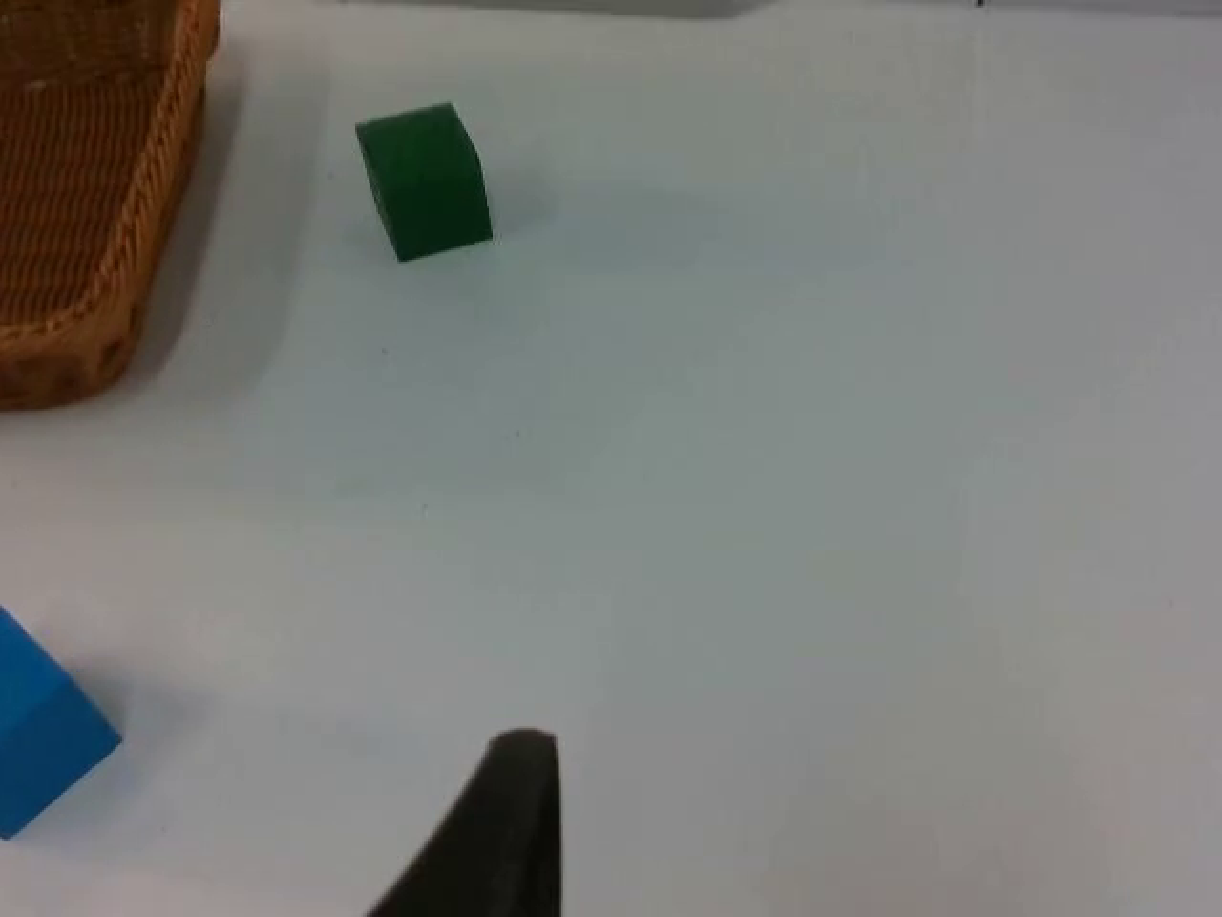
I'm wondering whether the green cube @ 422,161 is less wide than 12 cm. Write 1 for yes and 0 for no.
1
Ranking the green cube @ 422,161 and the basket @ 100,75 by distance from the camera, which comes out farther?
Comparing the basket @ 100,75 and the green cube @ 422,161, the more distant object is the basket.
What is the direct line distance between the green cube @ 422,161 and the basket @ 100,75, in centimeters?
A string stretched from the green cube @ 422,161 to the basket @ 100,75 would measure 24.6 cm.
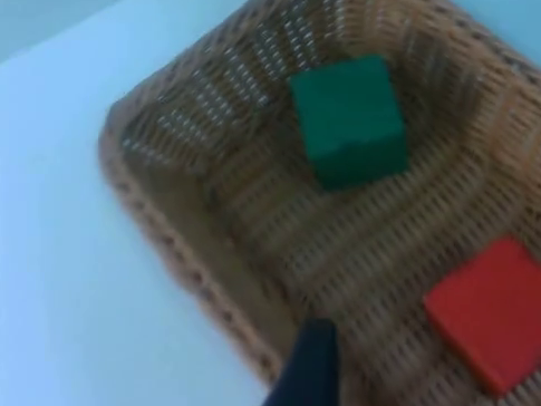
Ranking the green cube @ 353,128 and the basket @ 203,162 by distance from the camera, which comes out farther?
Comparing the basket @ 203,162 and the green cube @ 353,128, the more distant object is the basket.
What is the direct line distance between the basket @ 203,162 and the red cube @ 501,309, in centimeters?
A string stretched from the basket @ 203,162 to the red cube @ 501,309 would measure 18.9 cm.
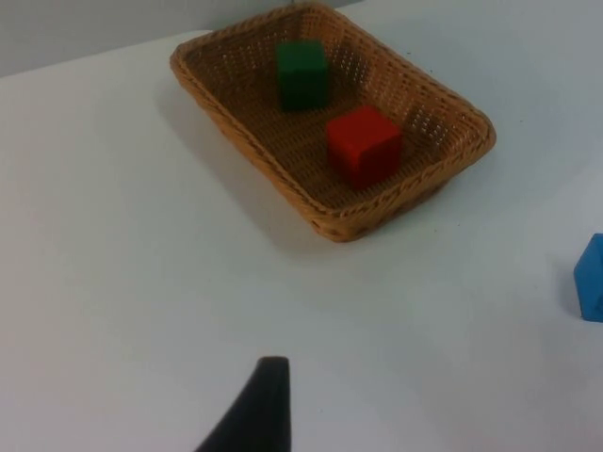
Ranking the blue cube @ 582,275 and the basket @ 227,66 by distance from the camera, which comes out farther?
Comparing the basket @ 227,66 and the blue cube @ 582,275, the more distant object is the basket.
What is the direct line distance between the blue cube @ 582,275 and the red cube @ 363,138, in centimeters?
A string stretched from the blue cube @ 582,275 to the red cube @ 363,138 would measure 21.0 cm.
